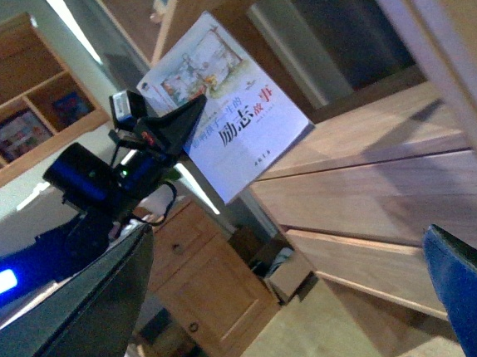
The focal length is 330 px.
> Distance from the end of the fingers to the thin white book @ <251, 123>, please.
Roughly 9.9 in.
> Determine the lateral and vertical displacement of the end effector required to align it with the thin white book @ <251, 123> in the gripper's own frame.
0.7 in left, 2.7 in down.
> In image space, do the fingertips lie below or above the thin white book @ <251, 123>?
Below.
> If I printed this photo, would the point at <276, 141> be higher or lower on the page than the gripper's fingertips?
Higher.
